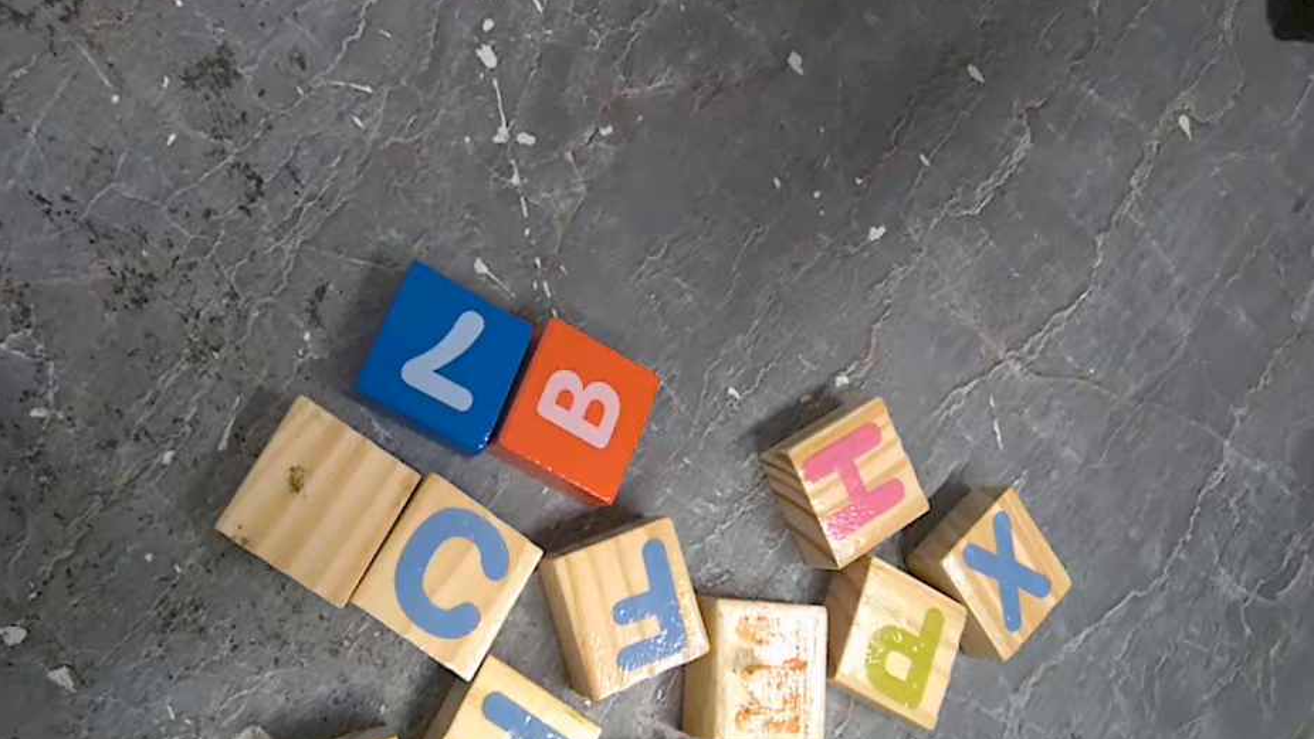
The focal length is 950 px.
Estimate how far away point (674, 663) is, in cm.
20.9
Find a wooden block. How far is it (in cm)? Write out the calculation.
Position in the image: (319, 499)
Edges: (256, 461), (380, 541)
Apparent span = √((380 − 256)² + (541 − 461)²) = 148 px
Actual span ≈ 2.8 cm
Distance = focal length × actual span / apparent span = 950 × 2.8 / 148 = 18.0 cm
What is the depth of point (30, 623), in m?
0.184
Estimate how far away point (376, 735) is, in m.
0.194
